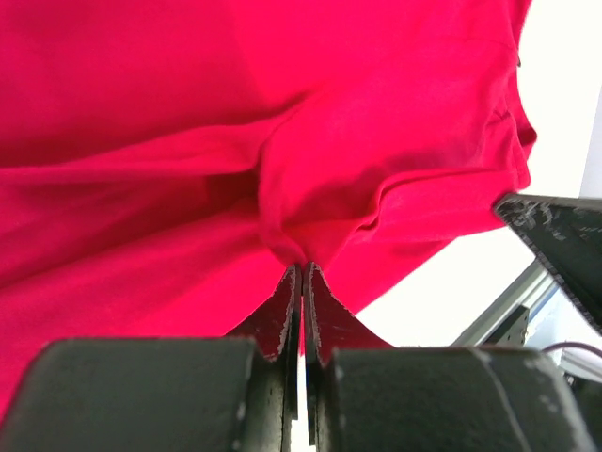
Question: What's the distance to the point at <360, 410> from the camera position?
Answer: 30 mm

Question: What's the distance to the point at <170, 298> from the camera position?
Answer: 153 mm

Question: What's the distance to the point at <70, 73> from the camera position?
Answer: 110 mm

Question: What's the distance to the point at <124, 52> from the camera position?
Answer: 116 mm

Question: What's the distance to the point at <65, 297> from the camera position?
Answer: 128 mm

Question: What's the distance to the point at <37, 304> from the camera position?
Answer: 124 mm

